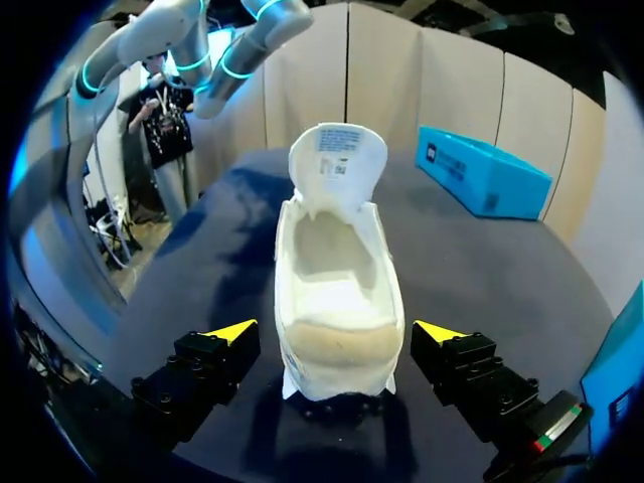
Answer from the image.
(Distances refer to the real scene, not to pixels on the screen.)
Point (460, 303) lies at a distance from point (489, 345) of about 0.18 meters.
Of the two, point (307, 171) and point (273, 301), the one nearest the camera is point (307, 171).
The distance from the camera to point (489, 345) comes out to 0.06 meters.
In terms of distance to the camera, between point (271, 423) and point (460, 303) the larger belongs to point (460, 303).
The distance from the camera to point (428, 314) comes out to 0.21 meters.
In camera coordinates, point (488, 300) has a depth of 0.22 meters.
